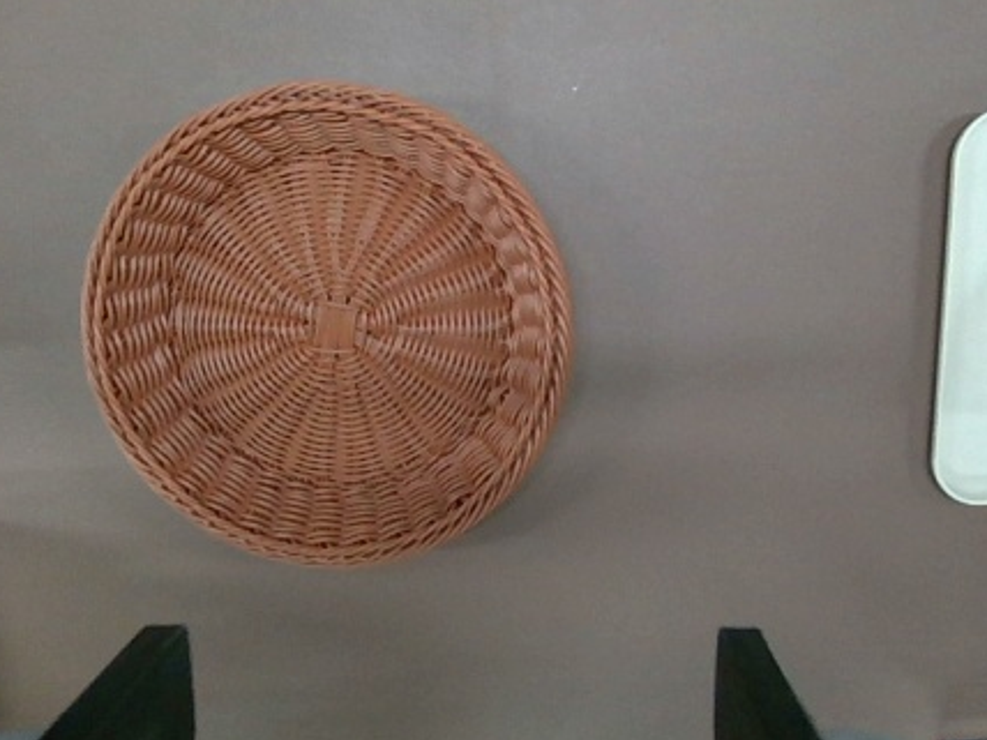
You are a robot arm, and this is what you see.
Question: what depth is the basket at
Measure in centimeters. Answer in JSON.
Answer: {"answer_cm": 57.4}

Question: How wide does the basket measure in centimeters? Answer in JSON.
Answer: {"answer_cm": 28.9}

